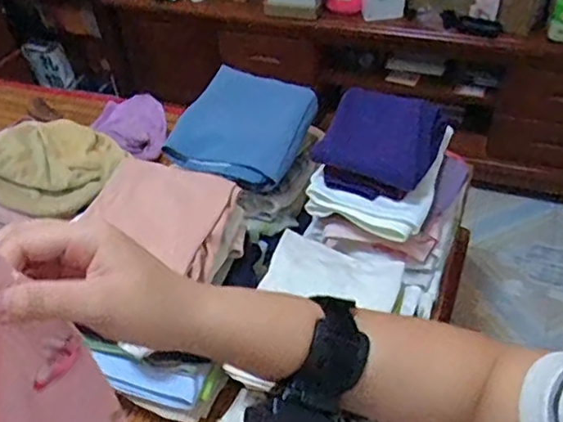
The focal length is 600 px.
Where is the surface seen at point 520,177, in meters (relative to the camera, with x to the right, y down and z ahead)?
(0.756, -0.108, 1.947)

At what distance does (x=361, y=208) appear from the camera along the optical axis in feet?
3.345

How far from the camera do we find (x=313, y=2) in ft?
5.618

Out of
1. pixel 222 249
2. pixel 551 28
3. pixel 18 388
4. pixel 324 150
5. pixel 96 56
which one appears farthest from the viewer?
pixel 96 56

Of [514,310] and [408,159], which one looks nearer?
[408,159]

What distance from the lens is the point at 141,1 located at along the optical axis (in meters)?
1.974

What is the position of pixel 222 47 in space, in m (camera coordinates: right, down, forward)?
(-0.198, -0.547, 1.997)

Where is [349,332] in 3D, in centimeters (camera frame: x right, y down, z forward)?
(4.0, 7.3, 36.3)

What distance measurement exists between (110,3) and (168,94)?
0.455 m

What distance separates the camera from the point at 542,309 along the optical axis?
173.9cm

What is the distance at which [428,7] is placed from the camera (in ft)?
5.565

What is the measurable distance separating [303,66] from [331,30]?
0.210m

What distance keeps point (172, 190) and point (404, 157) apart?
15.62 inches

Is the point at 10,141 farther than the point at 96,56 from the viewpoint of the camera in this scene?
No

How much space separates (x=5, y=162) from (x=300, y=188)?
0.578 metres

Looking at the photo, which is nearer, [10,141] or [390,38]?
[10,141]

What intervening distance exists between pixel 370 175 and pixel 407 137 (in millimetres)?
95

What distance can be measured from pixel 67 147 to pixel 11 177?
0.126 m

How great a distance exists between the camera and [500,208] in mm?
1926

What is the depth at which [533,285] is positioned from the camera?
5.792ft

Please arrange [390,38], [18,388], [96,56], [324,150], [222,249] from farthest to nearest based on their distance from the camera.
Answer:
[96,56], [390,38], [324,150], [222,249], [18,388]

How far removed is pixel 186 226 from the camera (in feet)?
2.977

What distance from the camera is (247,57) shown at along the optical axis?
2002 mm
